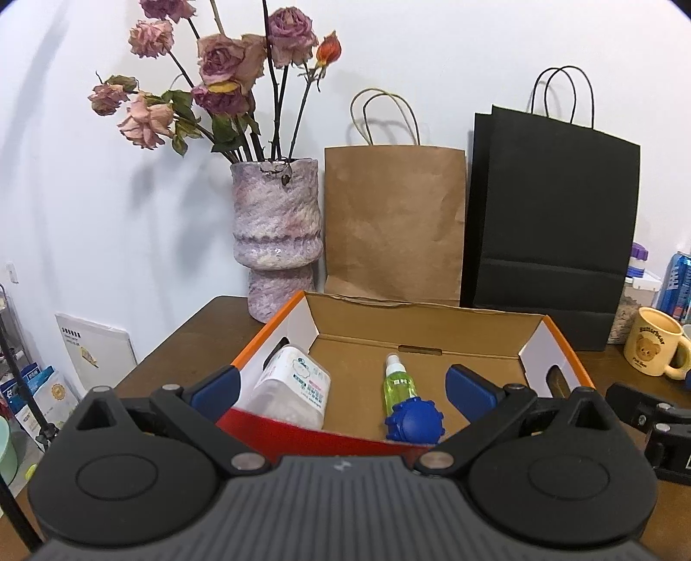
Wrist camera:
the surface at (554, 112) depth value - 0.390 m
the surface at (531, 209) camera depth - 0.361 m
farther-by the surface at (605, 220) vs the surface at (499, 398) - 0.242 m
